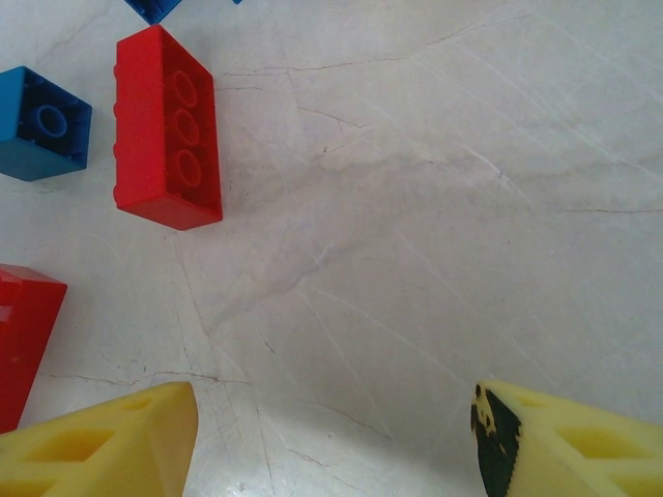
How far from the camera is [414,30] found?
14.0cm

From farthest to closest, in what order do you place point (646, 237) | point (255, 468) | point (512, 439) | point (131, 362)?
point (131, 362)
point (255, 468)
point (646, 237)
point (512, 439)

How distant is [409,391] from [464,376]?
0.016 m

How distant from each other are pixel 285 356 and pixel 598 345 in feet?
0.295

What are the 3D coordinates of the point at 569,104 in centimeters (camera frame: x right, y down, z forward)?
(7.2, -4.3, 11.9)

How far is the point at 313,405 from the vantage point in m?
0.128

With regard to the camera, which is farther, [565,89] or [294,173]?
[294,173]

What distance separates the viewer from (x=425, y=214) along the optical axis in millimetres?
127

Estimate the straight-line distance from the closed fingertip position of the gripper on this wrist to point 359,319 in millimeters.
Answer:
39

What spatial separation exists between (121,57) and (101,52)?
0.231 ft

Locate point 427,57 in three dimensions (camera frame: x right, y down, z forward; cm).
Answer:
(3.4, -6.5, 13.7)

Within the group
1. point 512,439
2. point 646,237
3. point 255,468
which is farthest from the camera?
point 255,468

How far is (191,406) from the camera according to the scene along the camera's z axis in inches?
3.55

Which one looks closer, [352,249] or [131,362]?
[352,249]

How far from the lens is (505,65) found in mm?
128

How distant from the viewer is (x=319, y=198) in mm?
140

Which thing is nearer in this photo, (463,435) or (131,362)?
(463,435)

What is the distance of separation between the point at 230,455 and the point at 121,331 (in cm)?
6.5

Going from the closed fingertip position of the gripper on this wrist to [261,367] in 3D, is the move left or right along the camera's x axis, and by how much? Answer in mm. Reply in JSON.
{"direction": "left", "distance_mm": 23}

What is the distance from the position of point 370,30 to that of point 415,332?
108mm

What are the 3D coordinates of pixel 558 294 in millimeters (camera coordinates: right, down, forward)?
(64, 12, 111)

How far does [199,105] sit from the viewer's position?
15.4 centimetres

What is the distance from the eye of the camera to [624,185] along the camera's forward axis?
11.0 cm

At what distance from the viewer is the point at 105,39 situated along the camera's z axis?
19.5 cm

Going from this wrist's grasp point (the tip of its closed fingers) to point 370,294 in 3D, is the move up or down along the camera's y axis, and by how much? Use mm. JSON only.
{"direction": "up", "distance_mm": 21}

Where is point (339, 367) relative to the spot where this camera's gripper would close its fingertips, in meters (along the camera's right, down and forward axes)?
(0.002, 0.002, 0.035)
